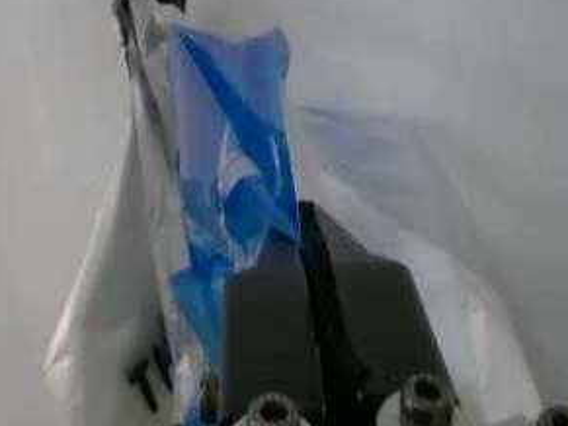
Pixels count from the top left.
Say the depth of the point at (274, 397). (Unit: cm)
The point at (274, 397) sits about 8.8cm away.
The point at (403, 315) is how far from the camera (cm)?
Around 11.0cm.
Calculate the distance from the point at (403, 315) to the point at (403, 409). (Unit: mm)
It comes to 21mm.
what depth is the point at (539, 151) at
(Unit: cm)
That's 32.0cm.
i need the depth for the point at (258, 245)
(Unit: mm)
About 139mm from the camera.
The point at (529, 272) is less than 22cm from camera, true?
nope
